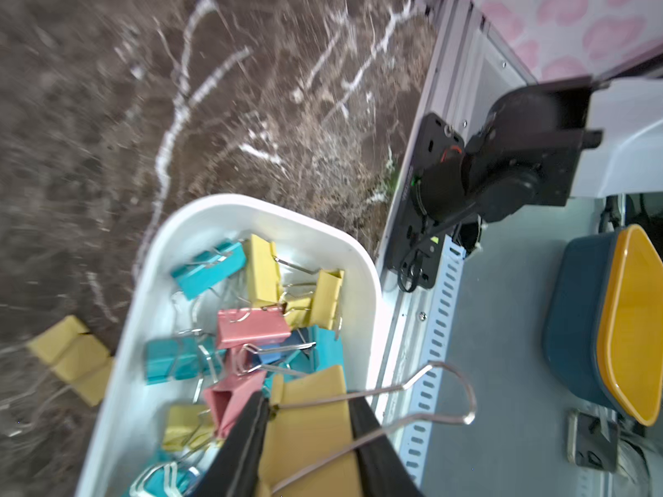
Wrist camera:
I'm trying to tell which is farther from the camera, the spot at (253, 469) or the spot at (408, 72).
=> spot at (408, 72)
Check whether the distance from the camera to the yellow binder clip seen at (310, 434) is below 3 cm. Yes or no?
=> No
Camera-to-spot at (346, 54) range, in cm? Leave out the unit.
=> 30.7
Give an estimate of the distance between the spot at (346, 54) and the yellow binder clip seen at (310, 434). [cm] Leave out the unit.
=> 33.8
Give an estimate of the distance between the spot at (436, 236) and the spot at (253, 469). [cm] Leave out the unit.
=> 31.5
